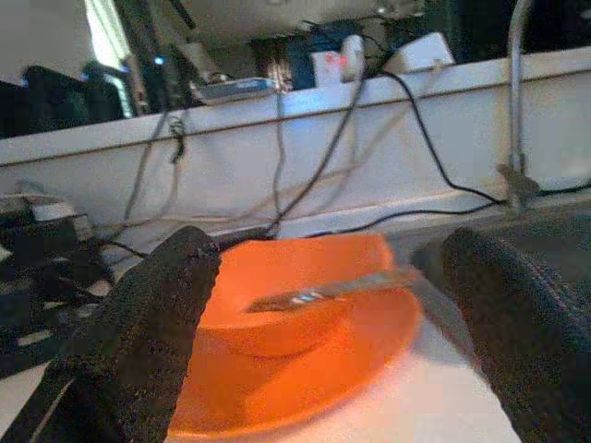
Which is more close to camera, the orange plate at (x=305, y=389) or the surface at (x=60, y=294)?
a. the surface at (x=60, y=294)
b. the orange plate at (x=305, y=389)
b

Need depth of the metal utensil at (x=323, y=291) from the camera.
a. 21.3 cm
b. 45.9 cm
a

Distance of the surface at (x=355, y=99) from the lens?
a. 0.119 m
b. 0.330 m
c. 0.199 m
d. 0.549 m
d

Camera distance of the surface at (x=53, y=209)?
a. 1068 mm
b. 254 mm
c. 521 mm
c

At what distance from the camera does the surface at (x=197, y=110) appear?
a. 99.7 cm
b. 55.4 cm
b

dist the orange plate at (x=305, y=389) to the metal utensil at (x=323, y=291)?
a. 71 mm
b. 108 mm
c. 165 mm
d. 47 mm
a

